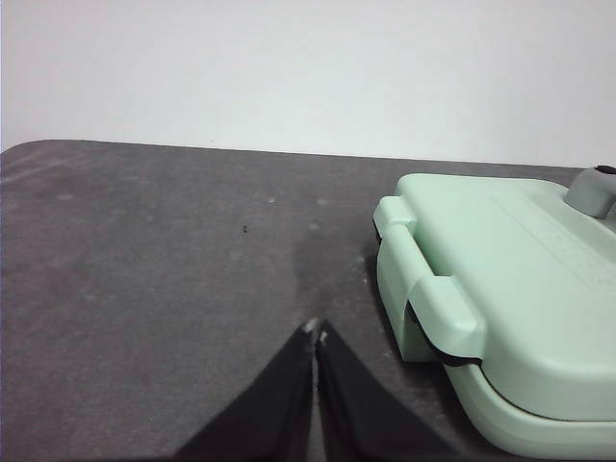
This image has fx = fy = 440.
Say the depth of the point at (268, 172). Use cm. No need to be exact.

The camera is 63 cm from the point at (268, 172).

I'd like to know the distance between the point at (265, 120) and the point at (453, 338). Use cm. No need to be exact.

Roughly 54 cm.

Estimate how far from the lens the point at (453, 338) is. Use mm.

Approximately 231 mm.

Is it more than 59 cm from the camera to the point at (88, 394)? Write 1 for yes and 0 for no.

0

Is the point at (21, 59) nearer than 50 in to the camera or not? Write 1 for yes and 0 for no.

1

